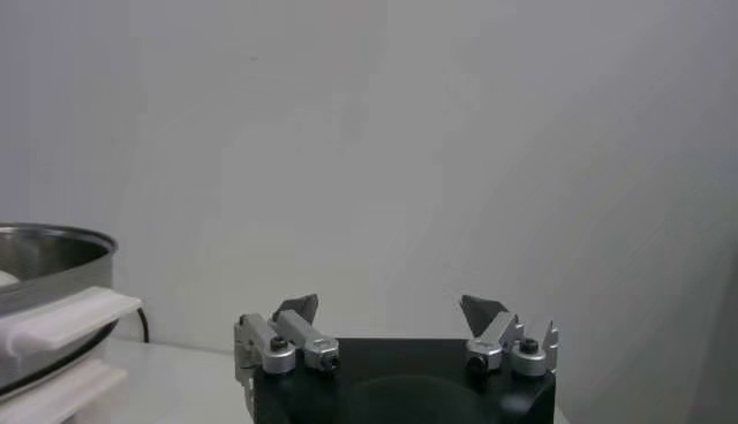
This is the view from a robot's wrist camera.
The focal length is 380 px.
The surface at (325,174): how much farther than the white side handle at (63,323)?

311 mm

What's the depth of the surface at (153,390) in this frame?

502 mm

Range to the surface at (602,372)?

563 mm

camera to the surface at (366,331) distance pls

586 mm

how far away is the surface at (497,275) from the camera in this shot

556 mm

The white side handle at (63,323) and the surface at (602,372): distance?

656 mm

